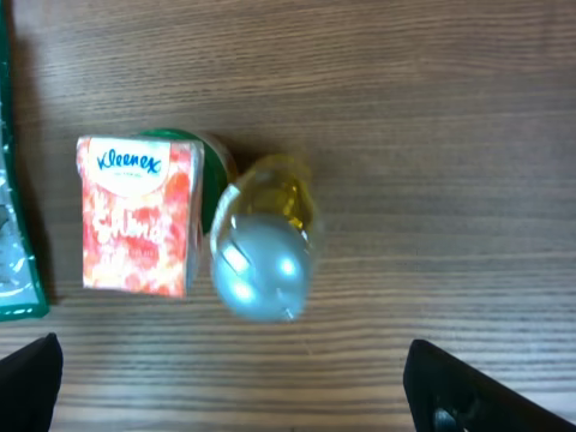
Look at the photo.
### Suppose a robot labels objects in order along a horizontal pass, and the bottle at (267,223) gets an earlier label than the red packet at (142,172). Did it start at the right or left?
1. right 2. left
1. right

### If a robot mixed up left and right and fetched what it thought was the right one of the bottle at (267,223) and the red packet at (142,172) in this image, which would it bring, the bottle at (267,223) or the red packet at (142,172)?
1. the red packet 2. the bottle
1. the red packet

